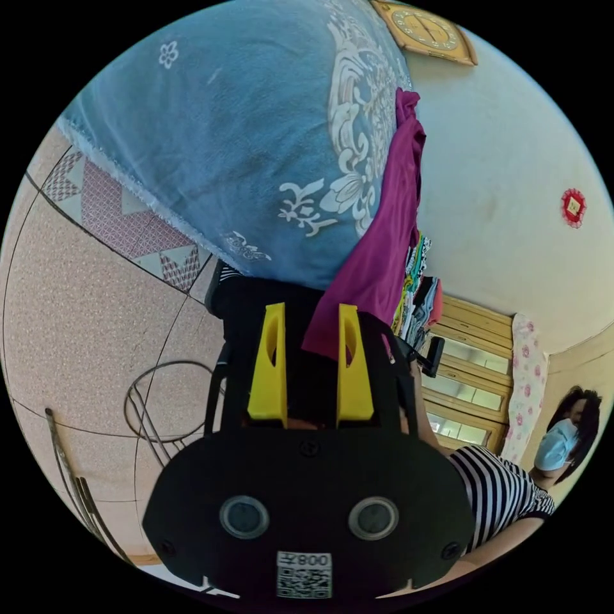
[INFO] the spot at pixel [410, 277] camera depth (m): 0.995
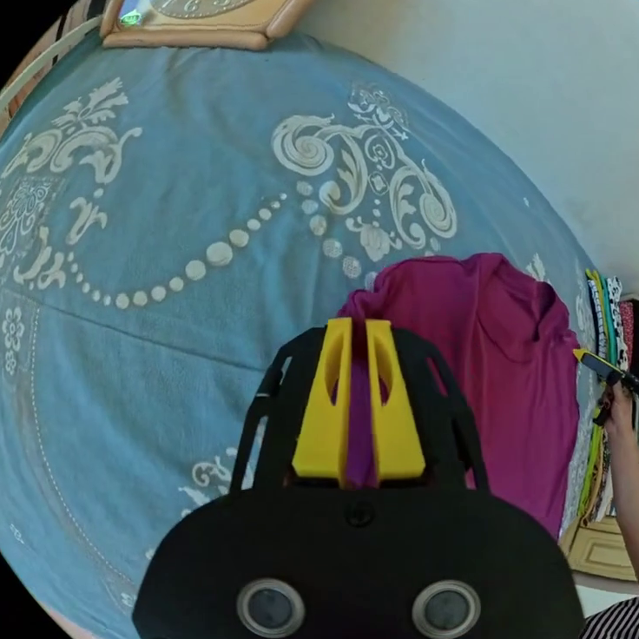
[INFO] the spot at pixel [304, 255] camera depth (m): 0.220
